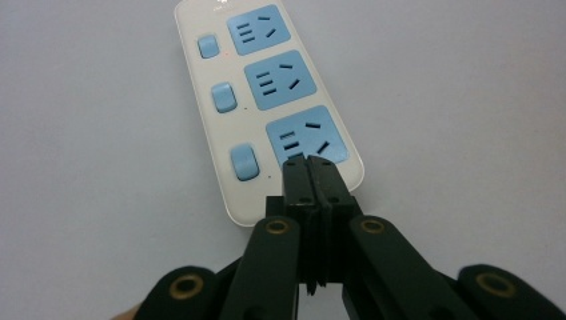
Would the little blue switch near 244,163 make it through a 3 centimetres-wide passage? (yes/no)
Yes.

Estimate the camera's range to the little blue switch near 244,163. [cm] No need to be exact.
15 centimetres.

